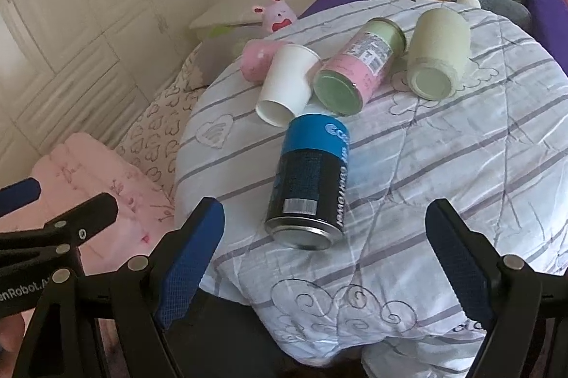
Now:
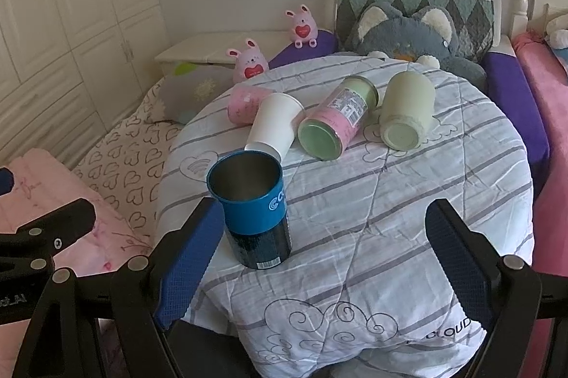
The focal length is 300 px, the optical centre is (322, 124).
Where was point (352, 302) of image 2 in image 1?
[365, 286]
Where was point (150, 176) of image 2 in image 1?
hidden
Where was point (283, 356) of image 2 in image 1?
[299, 337]
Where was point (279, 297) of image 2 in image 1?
[286, 277]
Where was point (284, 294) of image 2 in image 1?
[291, 274]
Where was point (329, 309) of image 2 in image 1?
[339, 293]
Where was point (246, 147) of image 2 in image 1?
[257, 107]
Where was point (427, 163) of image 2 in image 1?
[464, 114]
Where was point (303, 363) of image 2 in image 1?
[321, 344]
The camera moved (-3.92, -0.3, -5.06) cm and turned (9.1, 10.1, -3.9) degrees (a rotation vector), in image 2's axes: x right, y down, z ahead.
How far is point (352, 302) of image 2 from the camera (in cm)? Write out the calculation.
Same point in image 1: (365, 286)
Lens distortion: too large to triangulate
Depth by eye ≈ 24.2 cm
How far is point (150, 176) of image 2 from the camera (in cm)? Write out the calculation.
Same point in image 1: hidden, so can't triangulate
Depth by eye ≈ 102.2 cm
